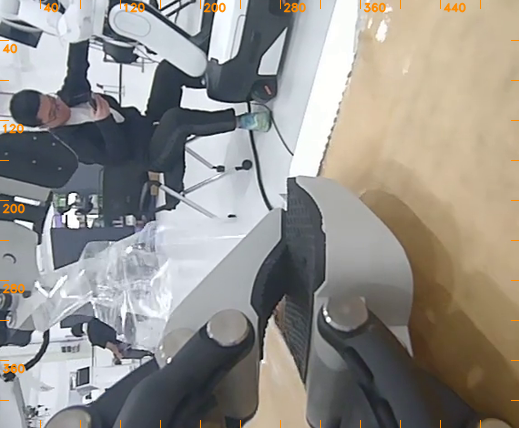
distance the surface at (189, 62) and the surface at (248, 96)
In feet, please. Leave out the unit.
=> 1.0
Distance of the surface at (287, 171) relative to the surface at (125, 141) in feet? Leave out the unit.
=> 2.7
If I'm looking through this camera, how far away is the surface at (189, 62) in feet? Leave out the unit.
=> 6.7
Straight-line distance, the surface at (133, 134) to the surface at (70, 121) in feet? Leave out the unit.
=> 1.0
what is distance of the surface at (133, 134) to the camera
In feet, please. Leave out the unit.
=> 7.4
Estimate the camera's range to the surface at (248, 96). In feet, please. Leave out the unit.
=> 6.9
